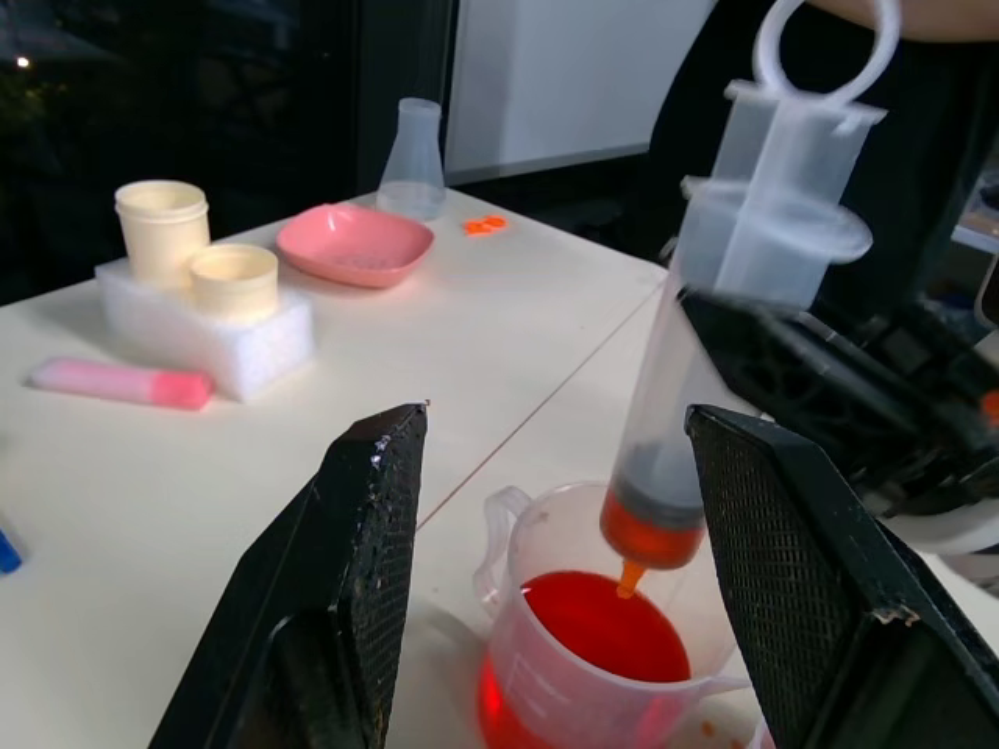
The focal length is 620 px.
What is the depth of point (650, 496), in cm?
20.1
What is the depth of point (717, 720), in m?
0.294
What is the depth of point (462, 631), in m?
0.317
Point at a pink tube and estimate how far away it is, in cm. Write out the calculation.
Position in the image: (116, 384)
Edge pixels: (29, 373), (212, 394)
Span in the image = sqrt((212 - 29)**2 + (394 - 373)**2) = 184 px
Real span ~ 12.4 cm
Depth = focal length * real span / span in the image = 620 * 12.4 / 184 = 41.8 cm
